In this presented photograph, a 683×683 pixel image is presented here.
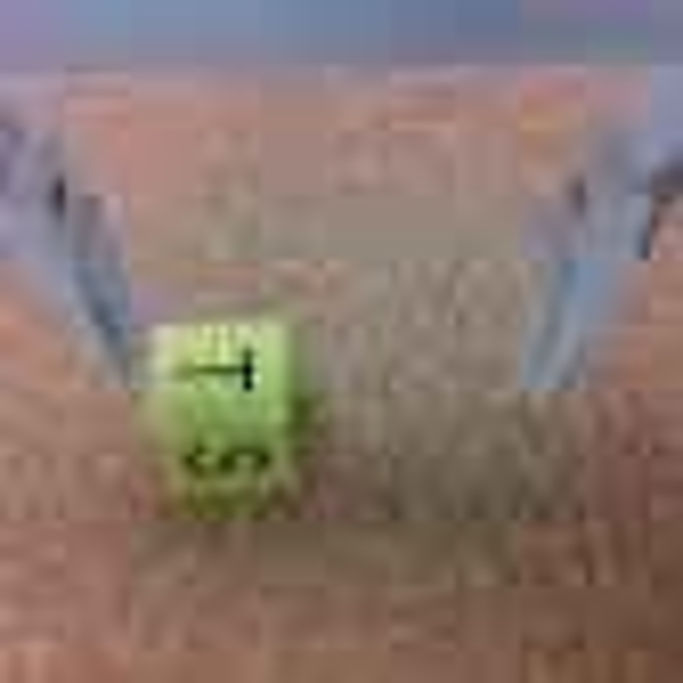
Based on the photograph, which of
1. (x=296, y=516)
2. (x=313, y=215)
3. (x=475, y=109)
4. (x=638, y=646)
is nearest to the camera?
(x=638, y=646)

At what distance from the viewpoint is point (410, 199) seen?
313 millimetres

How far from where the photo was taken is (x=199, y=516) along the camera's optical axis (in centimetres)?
23.0

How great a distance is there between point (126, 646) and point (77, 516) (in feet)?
0.13

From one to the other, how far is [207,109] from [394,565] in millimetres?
211

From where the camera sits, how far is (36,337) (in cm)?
27.1

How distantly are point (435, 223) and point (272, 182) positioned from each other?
63mm

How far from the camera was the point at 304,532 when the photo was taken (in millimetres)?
227

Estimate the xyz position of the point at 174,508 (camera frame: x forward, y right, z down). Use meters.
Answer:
(0.232, -0.047, 0.045)

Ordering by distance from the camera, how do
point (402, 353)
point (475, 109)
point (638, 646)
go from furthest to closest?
1. point (475, 109)
2. point (402, 353)
3. point (638, 646)

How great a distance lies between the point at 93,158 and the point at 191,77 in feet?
0.21

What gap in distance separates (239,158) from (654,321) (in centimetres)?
16.3

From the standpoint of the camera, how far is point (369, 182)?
1.046 ft

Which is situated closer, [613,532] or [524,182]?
[613,532]

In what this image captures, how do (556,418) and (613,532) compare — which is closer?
(613,532)

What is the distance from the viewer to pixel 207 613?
21.3 cm

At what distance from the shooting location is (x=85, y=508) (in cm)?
23.2

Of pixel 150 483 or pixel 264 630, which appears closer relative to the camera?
pixel 264 630

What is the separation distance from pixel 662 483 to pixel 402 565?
0.08m

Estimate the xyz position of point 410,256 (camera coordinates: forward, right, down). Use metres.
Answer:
(0.294, 0.021, -0.030)

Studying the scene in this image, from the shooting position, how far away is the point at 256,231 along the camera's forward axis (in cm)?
30.2

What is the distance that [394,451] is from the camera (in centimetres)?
24.3

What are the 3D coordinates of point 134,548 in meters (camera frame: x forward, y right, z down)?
(0.224, -0.056, 0.054)
